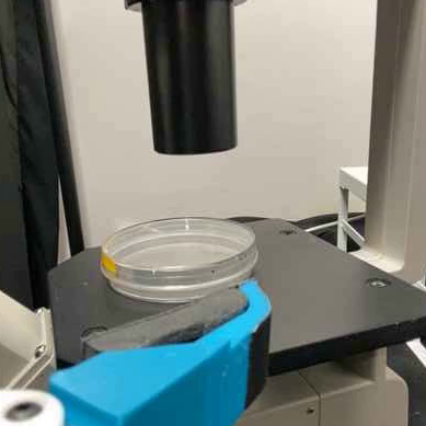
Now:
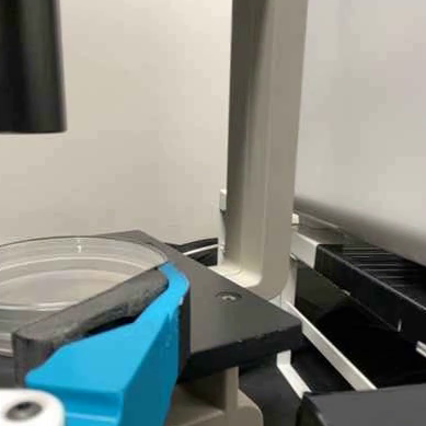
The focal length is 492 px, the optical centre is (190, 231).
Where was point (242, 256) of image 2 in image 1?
[384, 244]
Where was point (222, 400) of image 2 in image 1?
[372, 373]
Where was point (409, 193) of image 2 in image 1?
out of view
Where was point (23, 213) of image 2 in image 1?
[151, 196]
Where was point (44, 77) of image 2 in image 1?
[223, 105]
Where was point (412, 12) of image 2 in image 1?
out of view
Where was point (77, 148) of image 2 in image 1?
hidden
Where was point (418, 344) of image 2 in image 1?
out of view
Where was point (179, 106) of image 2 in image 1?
[297, 85]
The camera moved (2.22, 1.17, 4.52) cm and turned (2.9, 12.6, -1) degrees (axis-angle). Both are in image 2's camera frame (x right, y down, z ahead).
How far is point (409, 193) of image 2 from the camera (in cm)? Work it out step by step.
Match in image 1: out of view, so can't triangulate
Estimated depth ≈ 33.1 cm
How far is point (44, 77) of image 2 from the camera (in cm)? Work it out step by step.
Match in image 1: (223, 105)
Lens distortion: small
With the camera's turn undone = (223, 105) rotated by (-2.9, -12.6, 1) degrees = (116, 130)
Shift in x = 116 - 44 = 72 px
Pixels from centre = 116 - 190 = -74 px
Depth = (focal length × move right - pixels from centre × move ahead) / shift = (492 × 2.22 - (-74) × 4.52) / 72 = (1092.24 - (-334.48)) / 72 = 1426.72 / 72 = 19.8 cm
